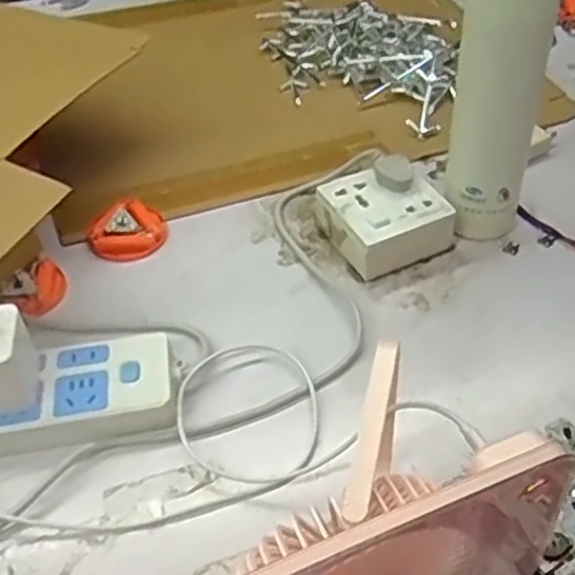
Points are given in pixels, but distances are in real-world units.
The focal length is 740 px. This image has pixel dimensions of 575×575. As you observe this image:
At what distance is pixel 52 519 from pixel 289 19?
65.5 centimetres

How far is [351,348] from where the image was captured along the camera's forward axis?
0.536 meters

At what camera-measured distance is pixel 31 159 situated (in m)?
0.732

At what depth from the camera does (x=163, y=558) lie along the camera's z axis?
441 mm

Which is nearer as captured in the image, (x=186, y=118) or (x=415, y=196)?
(x=415, y=196)

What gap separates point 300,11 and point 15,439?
63.3 cm

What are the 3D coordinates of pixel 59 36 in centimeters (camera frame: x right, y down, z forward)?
(-20.4, -22.7, 70.8)

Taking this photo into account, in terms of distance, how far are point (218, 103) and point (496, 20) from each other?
1.212 ft

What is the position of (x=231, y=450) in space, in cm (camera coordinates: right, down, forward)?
(-3.7, 10.8, 49.0)

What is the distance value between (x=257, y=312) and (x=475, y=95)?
236mm

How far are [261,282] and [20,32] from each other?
1.129 ft

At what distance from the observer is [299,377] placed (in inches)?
20.79

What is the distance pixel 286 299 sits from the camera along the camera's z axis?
593 mm

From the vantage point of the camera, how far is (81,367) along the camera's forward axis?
1.709 feet

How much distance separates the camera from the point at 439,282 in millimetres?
597

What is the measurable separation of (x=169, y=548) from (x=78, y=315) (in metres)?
0.220

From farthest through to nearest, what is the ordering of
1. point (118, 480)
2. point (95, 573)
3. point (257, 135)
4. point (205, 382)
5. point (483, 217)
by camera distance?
point (257, 135), point (483, 217), point (205, 382), point (118, 480), point (95, 573)

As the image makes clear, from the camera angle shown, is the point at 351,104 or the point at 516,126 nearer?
the point at 516,126

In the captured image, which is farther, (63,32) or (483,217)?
(63,32)

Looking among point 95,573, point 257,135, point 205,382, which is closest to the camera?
point 95,573

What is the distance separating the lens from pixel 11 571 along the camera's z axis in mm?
443

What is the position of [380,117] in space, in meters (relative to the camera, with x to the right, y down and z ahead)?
(0.097, -0.176, 0.770)

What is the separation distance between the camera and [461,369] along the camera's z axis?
53.4 centimetres
